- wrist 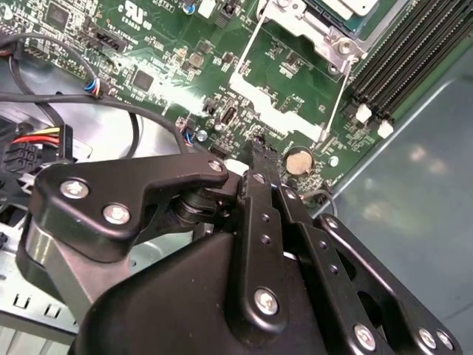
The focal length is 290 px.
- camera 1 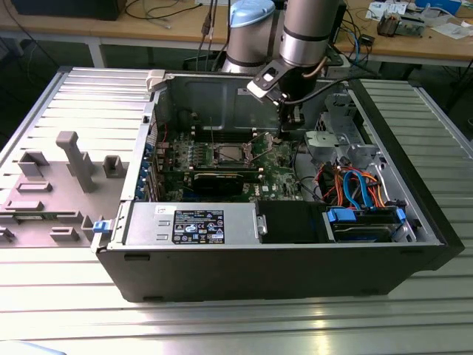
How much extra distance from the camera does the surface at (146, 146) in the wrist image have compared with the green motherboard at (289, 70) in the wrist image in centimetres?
Estimated 4.3 cm.
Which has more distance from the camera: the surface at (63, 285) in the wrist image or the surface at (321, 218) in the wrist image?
The surface at (321, 218) in the wrist image sits farther back.
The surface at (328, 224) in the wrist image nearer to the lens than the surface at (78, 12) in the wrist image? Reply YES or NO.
YES
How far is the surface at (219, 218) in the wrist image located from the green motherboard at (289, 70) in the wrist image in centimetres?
11.9 cm or so.
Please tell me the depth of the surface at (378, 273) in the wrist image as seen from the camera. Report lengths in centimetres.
Roughly 10.2 cm from the viewpoint.
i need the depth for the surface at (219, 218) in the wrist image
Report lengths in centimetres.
Maybe 11.5 cm.
